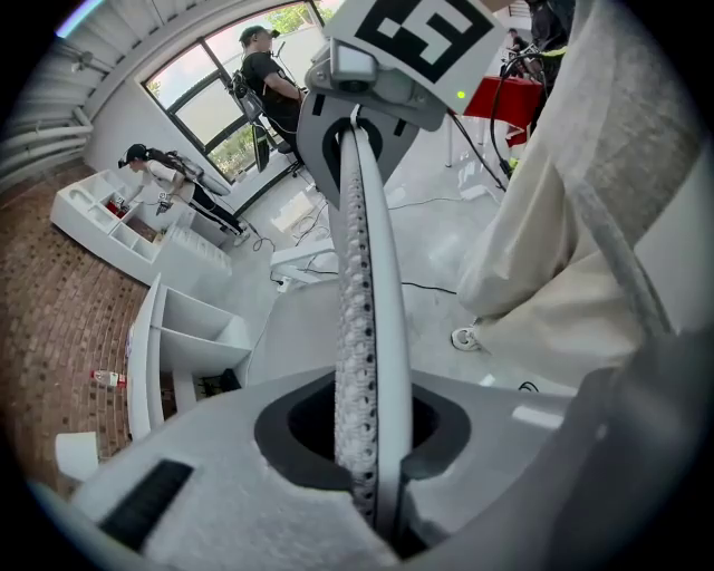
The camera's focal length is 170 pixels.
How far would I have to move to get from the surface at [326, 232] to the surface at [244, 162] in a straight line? about 221.7cm
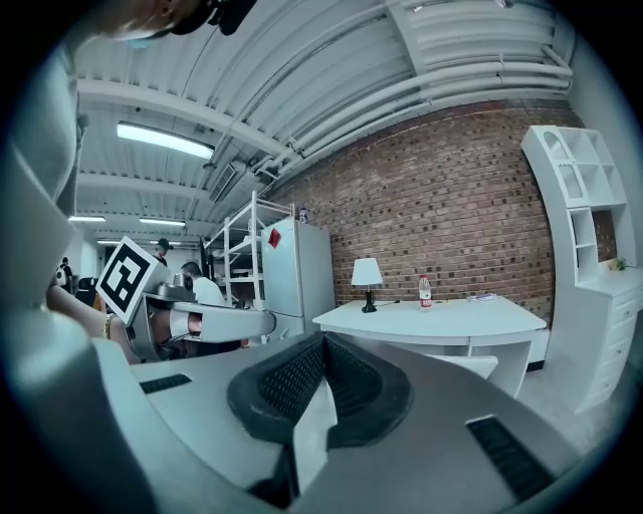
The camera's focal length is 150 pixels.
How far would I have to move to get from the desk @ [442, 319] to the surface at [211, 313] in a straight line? about 92.6cm
